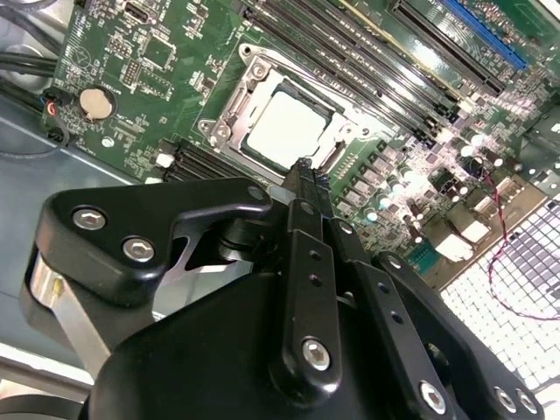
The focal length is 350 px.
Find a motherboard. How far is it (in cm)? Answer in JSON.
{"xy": [411, 100], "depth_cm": 22.4}
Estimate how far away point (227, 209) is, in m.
0.100
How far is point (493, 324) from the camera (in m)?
0.217
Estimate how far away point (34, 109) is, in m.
0.241
